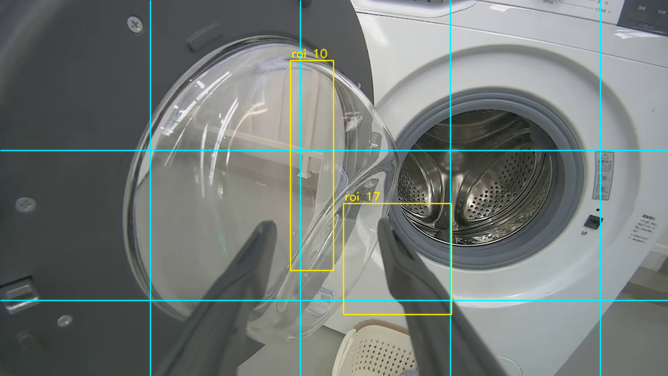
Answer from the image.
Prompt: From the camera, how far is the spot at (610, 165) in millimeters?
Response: 381 mm

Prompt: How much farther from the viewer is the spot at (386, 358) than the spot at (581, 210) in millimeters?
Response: 146 mm

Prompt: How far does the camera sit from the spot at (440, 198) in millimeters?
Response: 761 mm

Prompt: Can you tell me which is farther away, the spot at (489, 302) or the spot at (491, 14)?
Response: The spot at (489, 302)

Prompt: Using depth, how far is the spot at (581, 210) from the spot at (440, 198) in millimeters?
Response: 361 mm

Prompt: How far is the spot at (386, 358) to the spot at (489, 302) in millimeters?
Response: 249 mm

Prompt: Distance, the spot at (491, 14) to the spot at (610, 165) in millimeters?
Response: 297 mm

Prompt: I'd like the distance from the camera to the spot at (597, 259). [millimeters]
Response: 415 mm

